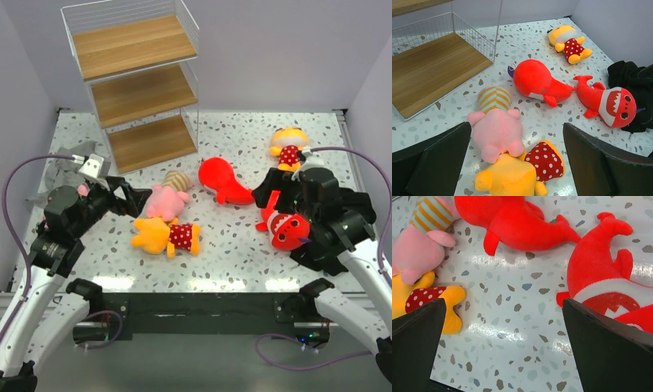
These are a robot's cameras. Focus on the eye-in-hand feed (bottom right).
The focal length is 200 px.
the mouth-up shark at pixel (604, 274) left or right of hand - right
the mouth-up shark at pixel (604, 274) depth estimate - 0.262 metres
